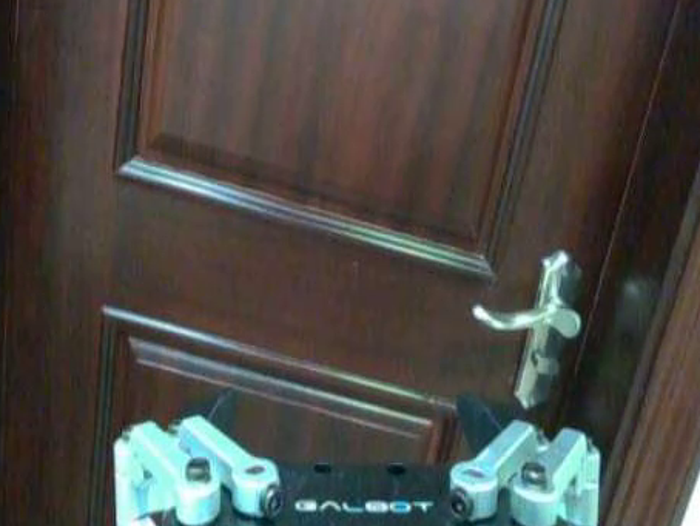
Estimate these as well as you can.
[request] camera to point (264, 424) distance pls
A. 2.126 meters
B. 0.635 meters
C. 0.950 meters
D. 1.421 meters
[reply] B
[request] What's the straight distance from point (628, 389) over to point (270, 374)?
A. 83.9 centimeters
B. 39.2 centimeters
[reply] B
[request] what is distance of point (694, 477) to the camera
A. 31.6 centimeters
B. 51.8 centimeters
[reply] B
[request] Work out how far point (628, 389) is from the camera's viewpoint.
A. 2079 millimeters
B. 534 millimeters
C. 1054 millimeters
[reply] B
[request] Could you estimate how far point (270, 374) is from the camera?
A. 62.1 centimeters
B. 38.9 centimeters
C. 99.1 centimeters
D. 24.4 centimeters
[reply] A
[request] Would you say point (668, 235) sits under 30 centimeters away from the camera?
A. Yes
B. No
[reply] B
